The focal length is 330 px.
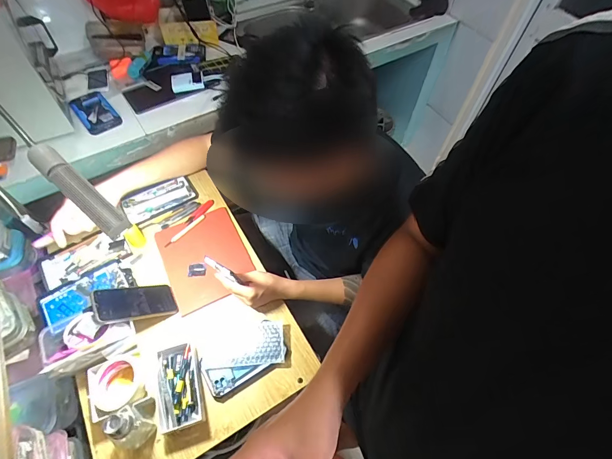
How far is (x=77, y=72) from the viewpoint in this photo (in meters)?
0.98

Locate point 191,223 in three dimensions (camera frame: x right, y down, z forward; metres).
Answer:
(-0.300, -0.015, 0.869)

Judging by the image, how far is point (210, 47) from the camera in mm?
994

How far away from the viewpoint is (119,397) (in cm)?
63.3

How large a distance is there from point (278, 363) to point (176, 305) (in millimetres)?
268

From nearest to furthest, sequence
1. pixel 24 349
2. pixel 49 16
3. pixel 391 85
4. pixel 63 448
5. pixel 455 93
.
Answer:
pixel 63 448 < pixel 24 349 < pixel 49 16 < pixel 391 85 < pixel 455 93

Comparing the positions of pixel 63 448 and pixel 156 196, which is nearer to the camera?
pixel 63 448

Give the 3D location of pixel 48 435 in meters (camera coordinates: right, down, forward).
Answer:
(-0.506, 0.404, 0.649)

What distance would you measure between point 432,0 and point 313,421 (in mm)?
1295

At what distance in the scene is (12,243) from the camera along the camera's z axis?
2.532ft

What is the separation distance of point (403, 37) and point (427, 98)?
0.45 metres

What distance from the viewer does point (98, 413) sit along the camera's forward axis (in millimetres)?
607

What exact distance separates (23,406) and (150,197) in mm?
531

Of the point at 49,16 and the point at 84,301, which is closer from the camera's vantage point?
the point at 84,301

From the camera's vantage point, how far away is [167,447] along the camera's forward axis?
2.040 ft

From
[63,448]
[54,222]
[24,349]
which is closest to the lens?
[54,222]

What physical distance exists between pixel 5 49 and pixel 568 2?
141.3 centimetres

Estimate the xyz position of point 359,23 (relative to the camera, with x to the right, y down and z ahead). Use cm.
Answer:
(17.8, -68.9, 110.8)

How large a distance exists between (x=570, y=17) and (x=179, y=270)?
1289 mm

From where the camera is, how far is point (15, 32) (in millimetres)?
690

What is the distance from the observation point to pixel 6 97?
0.78 metres

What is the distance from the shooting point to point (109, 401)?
620 millimetres

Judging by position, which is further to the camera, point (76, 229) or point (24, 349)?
point (24, 349)
